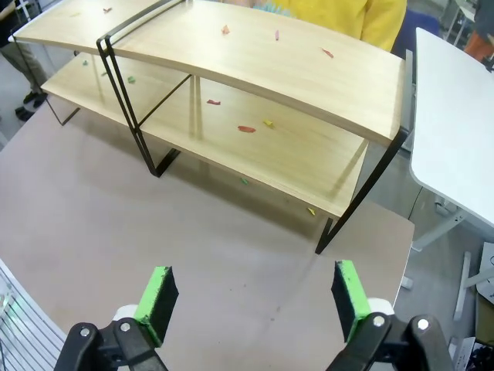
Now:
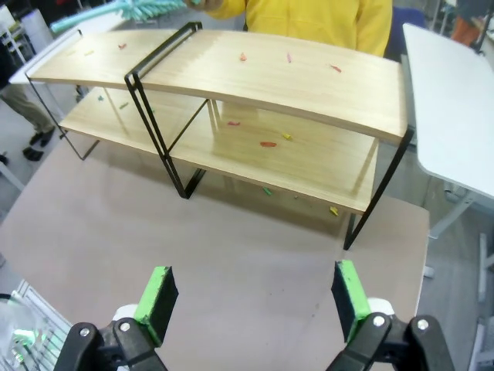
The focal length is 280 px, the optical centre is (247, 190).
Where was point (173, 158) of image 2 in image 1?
[144, 133]
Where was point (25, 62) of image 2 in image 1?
[29, 21]
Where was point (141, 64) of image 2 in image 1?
[116, 29]
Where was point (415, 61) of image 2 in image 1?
[423, 67]
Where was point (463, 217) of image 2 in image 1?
[450, 234]
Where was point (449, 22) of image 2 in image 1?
[464, 36]
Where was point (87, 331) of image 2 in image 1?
on the gripper
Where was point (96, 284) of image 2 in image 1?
[56, 256]
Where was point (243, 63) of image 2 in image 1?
[226, 37]
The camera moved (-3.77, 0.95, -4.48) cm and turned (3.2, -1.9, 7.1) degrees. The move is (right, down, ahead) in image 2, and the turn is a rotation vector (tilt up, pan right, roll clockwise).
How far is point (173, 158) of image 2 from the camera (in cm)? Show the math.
Same point in image 1: (144, 133)
Lens distortion: too large to triangulate
Estimated depth ≈ 55.2 cm
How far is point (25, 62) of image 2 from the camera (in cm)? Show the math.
Same point in image 1: (29, 21)
Lens distortion: too large to triangulate
Estimated depth ≈ 266.0 cm
